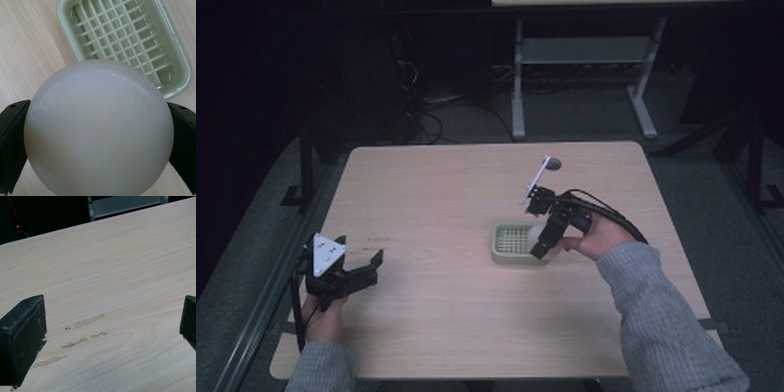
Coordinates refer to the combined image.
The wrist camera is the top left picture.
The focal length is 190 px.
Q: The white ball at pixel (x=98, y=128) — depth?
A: 3.0 inches
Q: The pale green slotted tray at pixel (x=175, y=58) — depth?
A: 6.9 inches
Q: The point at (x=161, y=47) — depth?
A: 7.3 inches
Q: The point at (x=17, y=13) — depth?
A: 7.4 inches
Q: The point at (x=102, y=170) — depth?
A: 3.0 inches
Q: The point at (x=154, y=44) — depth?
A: 7.3 inches
